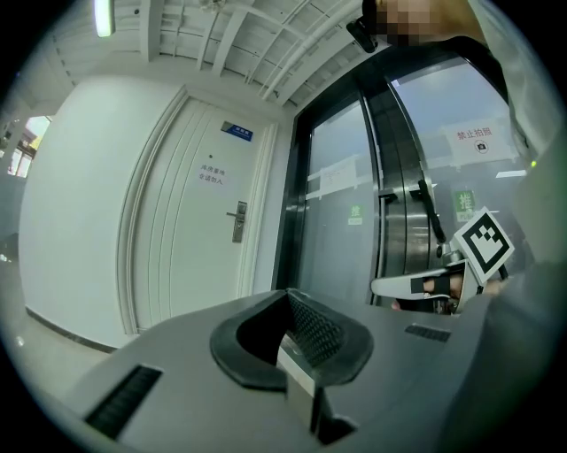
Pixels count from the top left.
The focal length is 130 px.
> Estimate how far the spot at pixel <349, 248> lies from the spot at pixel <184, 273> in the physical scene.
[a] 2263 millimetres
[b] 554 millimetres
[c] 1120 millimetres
c
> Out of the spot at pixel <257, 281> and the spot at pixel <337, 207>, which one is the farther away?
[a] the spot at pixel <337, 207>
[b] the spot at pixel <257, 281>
b
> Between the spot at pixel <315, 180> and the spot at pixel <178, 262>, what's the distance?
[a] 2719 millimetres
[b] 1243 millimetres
b
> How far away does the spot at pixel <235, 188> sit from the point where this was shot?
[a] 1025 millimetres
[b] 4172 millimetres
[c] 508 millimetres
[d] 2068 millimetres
a
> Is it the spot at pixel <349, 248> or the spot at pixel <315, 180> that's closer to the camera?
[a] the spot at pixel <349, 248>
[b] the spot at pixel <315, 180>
a
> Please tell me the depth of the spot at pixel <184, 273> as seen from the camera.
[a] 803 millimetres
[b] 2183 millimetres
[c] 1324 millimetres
a
